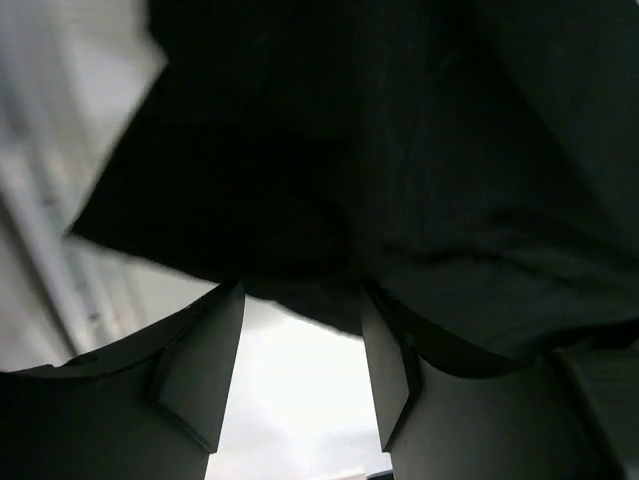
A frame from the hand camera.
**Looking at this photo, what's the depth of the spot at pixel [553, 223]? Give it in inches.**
Around 6 in.

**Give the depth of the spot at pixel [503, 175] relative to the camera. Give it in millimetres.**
It's 149 mm away.

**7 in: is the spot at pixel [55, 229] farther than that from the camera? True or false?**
false

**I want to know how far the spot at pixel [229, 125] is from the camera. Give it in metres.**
Its depth is about 0.12 m.

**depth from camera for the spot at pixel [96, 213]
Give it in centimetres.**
About 13 cm.

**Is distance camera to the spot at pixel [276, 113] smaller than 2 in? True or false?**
false

